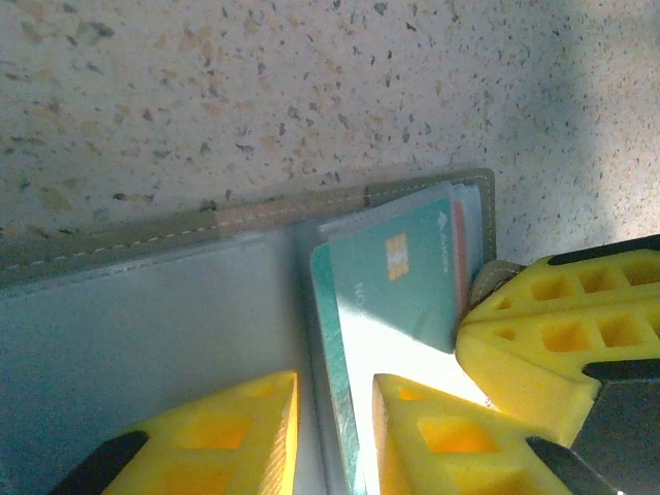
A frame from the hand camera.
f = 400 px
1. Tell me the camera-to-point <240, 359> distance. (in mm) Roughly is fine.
95 mm
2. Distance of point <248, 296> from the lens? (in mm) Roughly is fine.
94 mm
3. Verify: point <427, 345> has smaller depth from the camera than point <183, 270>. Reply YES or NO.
NO
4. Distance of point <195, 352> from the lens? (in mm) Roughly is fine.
88 mm
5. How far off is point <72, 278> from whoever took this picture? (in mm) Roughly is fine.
72 mm
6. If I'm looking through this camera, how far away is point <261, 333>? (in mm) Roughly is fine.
97 mm
